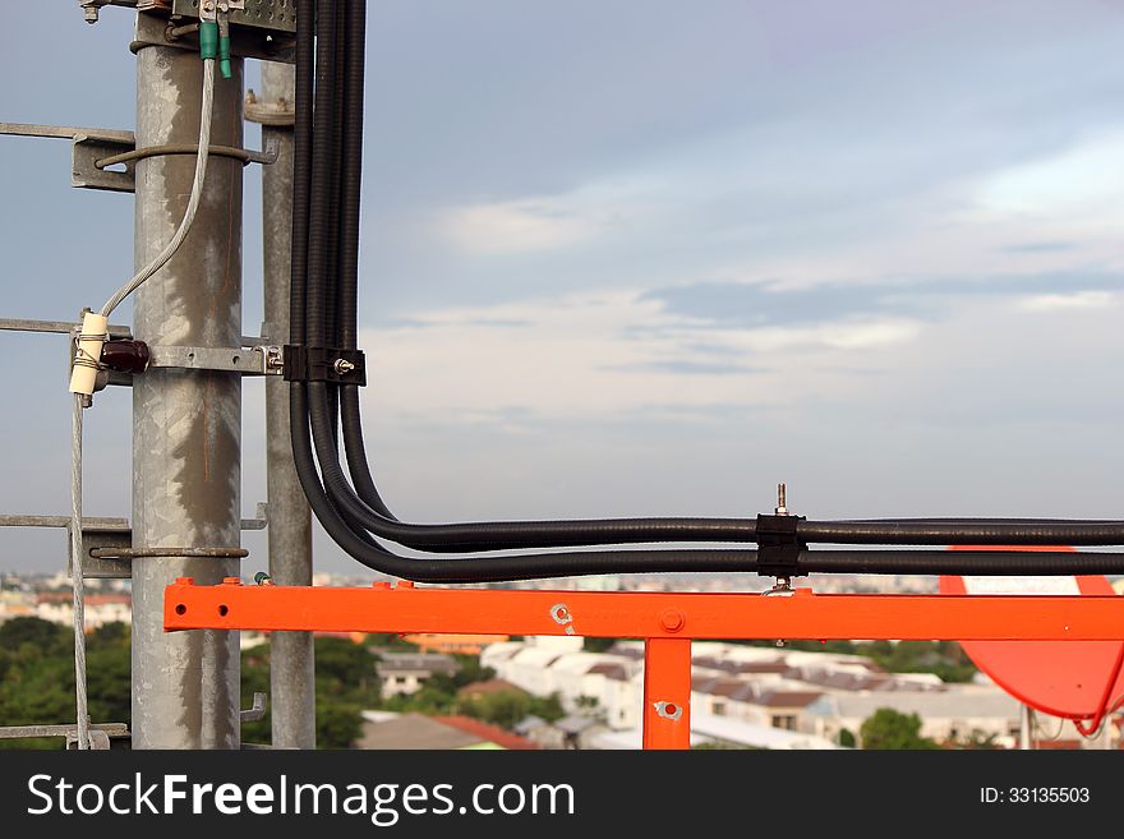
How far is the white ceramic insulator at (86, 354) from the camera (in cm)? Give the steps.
Edge pixels: (97, 313), (79, 395)
Physical size ≈ 23.5 cm
Size in the image = sqrt((97 - 79)^2 + (395 - 313)^2) = 84 px
Focal length ≈ 1440 px
Depth = focal length * physical size / size in the image = 1440 * 23.5 / 84 = 402.9 cm
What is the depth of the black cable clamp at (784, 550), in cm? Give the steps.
Edge pixels: (781, 512), (781, 579)
Physical size ≈ 16.8 cm
Size in the image = 579 - 512 = 67 px
Depth = focal length * physical size / size in the image = 1440 * 16.8 / 67 = 361.1 cm
